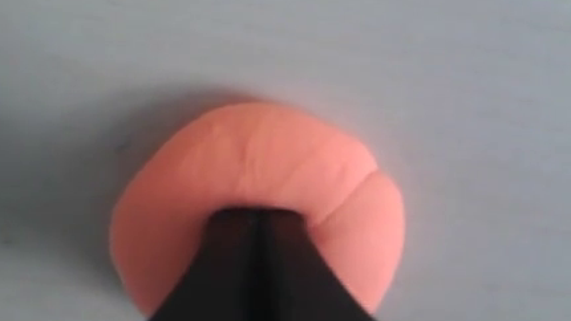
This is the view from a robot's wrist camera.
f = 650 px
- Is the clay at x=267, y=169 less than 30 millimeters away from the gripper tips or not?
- Yes
